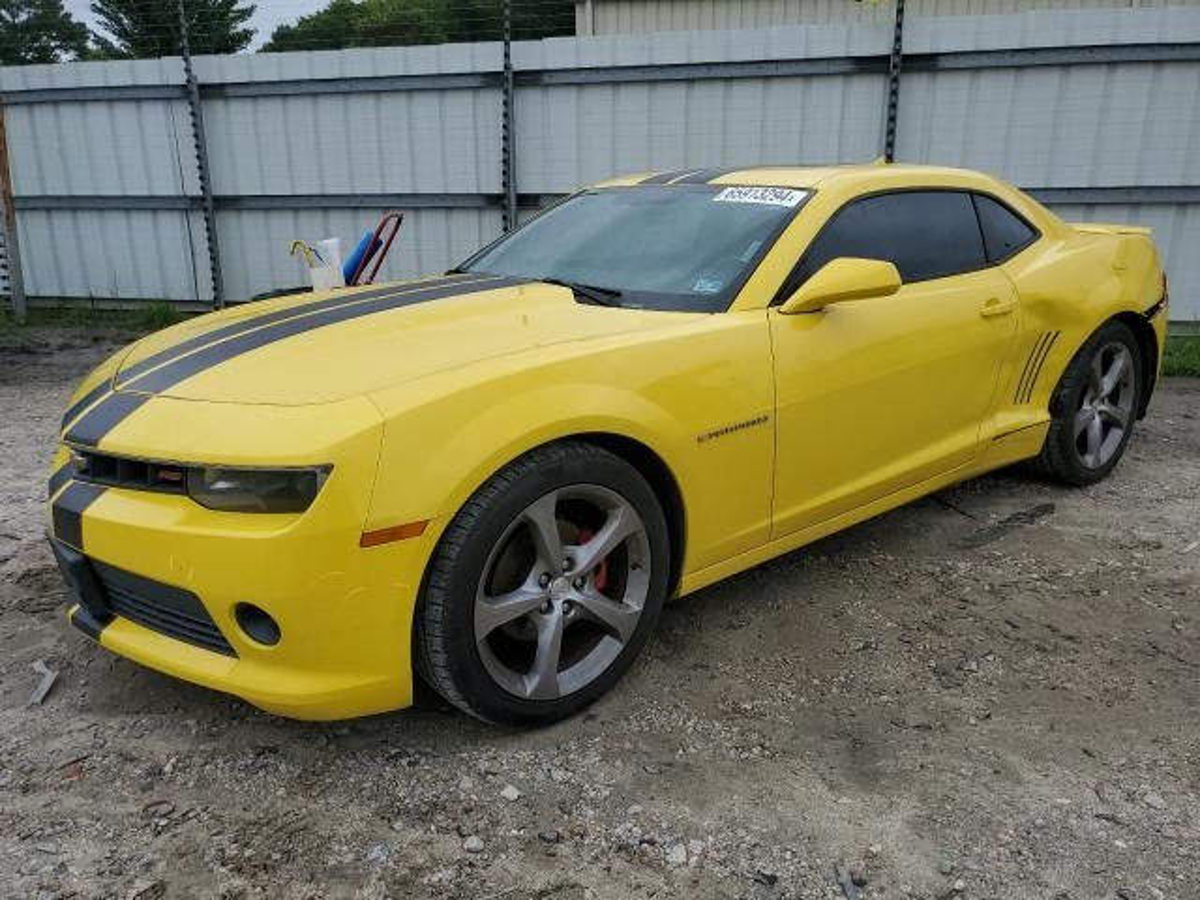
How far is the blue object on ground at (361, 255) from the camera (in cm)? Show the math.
Edges: (374, 234), (344, 281)
True size ≈ 33.6 cm
Size in pixels = √((374 − 344)² + (281 − 234)²) = 56 px
Focal length ≈ 960 px
Distance from the camera = focal length × true size ÷ size in pixels = 960 × 33.6 ÷ 56 = 576.0 cm
